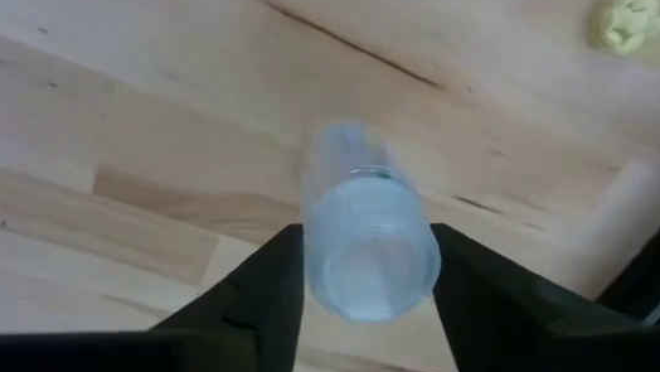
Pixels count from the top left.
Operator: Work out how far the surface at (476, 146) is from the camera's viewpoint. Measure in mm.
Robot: around 152 millimeters
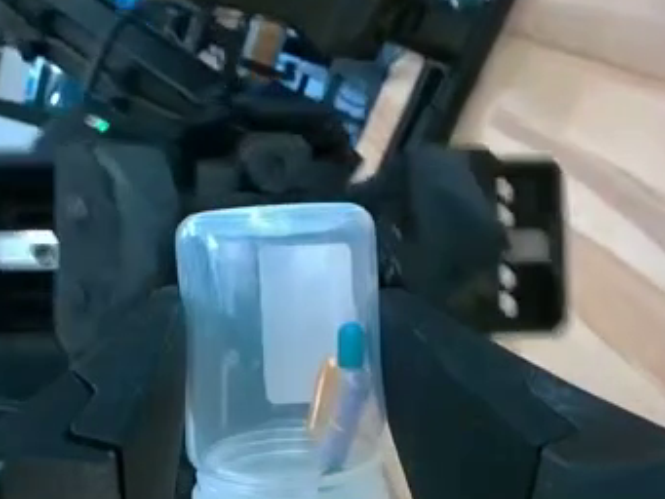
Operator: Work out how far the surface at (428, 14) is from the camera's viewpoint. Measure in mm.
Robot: around 540 millimeters
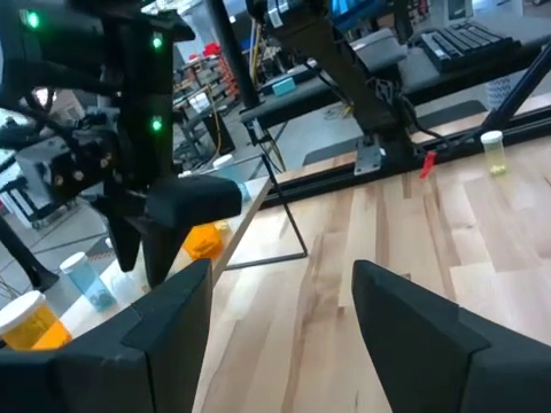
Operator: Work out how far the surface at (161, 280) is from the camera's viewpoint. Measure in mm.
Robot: around 304 millimeters
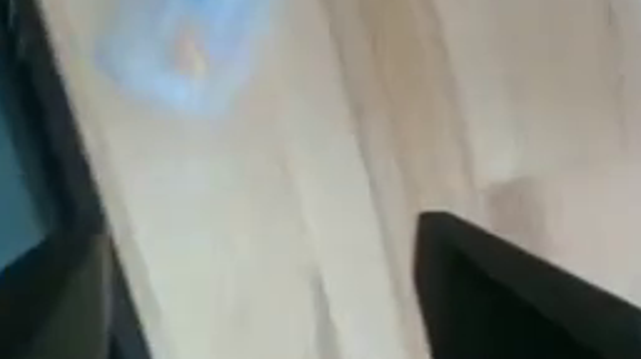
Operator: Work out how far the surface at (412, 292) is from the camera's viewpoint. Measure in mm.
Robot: around 214 millimeters
